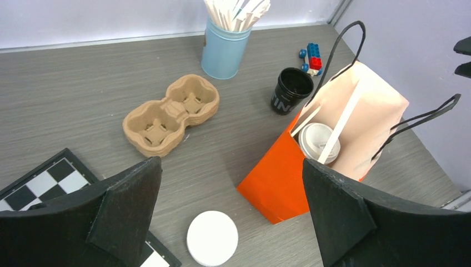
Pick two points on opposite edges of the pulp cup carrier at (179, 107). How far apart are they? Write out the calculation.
Physical size ≈ 21.8 cm
Edges: (133, 146), (209, 82)
Apparent size = √((209 − 133)² + (146 − 82)²) = 99 px
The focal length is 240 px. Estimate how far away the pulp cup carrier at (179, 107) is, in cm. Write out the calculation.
Distance = focal length × physical size ÷ apparent size = 240 × 21.8 ÷ 99 = 52.8 cm
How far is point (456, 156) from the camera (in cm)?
68.0
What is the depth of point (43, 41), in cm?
59.5
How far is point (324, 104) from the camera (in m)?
0.49
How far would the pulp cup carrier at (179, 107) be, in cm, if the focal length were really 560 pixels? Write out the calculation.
Distance = focal length × physical size ÷ apparent size = 560 × 21.8 ÷ 99 = 123.3 cm
